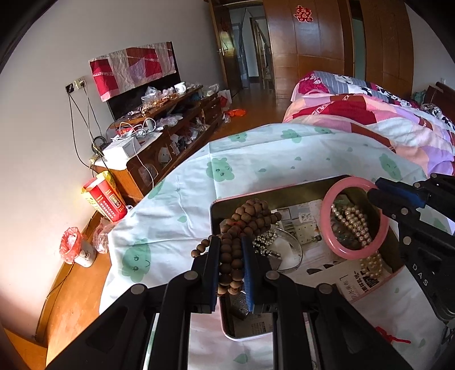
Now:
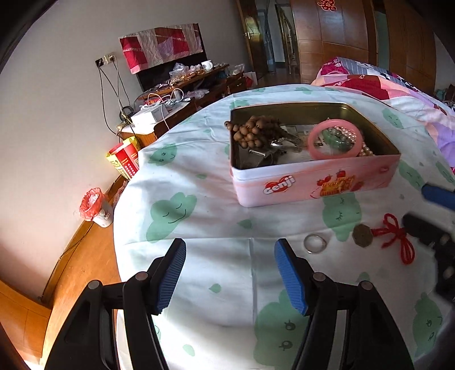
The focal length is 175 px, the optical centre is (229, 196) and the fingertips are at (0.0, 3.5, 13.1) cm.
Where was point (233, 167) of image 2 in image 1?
[226, 332]
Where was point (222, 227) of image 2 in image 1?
[219, 364]
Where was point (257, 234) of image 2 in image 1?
[253, 366]
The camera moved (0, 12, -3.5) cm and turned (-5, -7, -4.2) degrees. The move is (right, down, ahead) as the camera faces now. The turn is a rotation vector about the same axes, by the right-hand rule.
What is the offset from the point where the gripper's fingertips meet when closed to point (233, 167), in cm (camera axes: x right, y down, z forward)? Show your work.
Match in image 1: (226, 332)
Lens distortion: too large to triangulate
Depth by eye ≈ 14.7 cm
Right of the camera = (x - centre x) * depth / focal length = (233 - 229) * 14.7 / 175 = 0.3 cm
Down from the camera = (y - centre y) * depth / focal length = (167 - 196) * 14.7 / 175 = -2.4 cm
From the fingertips = (right, down, depth) - fingertips = (0.3, -2.4, 14.7) - (0.0, 3.5, 13.1) = (0.3, -5.9, 1.6) cm
If I closed now, would that point be between the fingertips? no
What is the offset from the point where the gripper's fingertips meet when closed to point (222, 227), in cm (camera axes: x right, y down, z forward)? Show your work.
Match in image 1: (219, 364)
Lens distortion: too large to triangulate
Depth by eye ≈ 15.6 cm
Right of the camera = (x - centre x) * depth / focal length = (222 - 229) * 15.6 / 175 = -0.6 cm
Down from the camera = (y - centre y) * depth / focal length = (227 - 196) * 15.6 / 175 = 2.8 cm
From the fingertips = (right, down, depth) - fingertips = (-0.6, 2.8, 15.6) - (0.0, 3.5, 13.1) = (-0.6, -0.7, 2.5) cm
If I closed now, would that point be between the fingertips? no
